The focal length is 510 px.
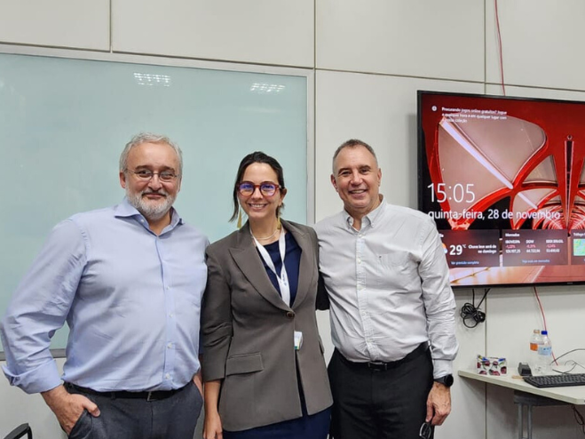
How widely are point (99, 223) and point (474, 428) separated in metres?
2.43

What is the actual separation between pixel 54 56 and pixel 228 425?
192 centimetres

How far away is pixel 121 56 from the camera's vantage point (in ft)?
8.39

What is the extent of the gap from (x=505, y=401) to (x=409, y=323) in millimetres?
1500

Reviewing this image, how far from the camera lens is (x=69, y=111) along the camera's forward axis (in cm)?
251

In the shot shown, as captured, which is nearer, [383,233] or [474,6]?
[383,233]

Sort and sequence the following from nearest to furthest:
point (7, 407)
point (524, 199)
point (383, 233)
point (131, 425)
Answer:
point (131, 425), point (383, 233), point (7, 407), point (524, 199)

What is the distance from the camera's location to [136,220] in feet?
5.60

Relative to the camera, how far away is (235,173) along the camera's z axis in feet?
8.90

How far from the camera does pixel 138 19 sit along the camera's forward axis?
2.58 m

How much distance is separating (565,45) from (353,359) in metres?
2.49

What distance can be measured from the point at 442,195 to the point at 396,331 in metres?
1.18

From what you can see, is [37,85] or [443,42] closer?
[37,85]

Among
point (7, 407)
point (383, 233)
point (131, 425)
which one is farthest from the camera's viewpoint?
point (7, 407)

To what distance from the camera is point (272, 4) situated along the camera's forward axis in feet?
9.01

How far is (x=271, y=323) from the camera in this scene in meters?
1.68

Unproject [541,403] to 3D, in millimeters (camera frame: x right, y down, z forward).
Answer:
(1300, 958, 2653)

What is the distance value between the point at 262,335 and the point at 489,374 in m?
1.70

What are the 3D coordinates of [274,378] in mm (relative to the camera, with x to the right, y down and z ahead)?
(-57, 511, 1649)

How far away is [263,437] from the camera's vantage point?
165 centimetres

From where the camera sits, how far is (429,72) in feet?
9.66

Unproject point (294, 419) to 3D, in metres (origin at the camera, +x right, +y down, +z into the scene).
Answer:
(0.01, 0.65, 1.67)

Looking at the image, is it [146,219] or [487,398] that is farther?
[487,398]
